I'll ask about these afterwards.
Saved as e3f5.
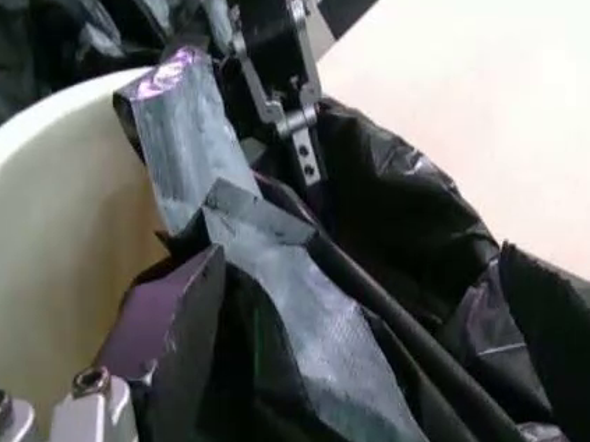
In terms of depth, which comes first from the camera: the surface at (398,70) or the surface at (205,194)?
the surface at (205,194)
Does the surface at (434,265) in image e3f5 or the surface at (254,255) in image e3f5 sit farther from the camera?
the surface at (434,265) in image e3f5
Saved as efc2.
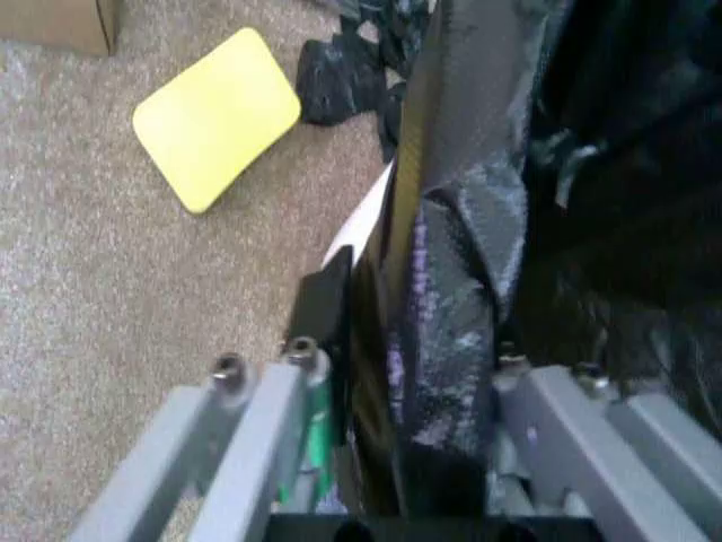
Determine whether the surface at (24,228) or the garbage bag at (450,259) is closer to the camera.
the garbage bag at (450,259)
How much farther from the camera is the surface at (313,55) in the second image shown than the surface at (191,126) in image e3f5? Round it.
15 cm
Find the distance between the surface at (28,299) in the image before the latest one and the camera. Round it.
18 cm
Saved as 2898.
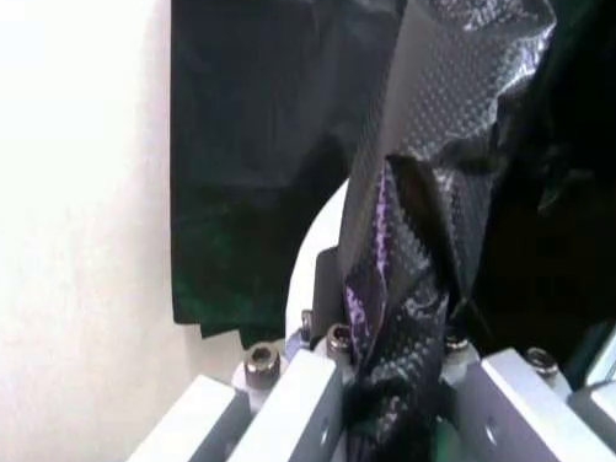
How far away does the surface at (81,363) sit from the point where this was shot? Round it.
43 cm
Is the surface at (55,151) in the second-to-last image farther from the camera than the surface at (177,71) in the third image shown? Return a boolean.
false
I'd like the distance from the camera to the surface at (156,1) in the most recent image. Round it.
34 cm
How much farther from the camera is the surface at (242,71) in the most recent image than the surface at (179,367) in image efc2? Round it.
7 cm
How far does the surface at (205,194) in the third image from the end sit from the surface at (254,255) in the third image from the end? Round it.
3 cm
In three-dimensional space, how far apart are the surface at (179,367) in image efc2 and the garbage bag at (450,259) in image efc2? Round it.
25 cm
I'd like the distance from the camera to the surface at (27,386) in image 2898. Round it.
43 cm
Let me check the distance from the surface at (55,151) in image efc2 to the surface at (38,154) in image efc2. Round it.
1 cm
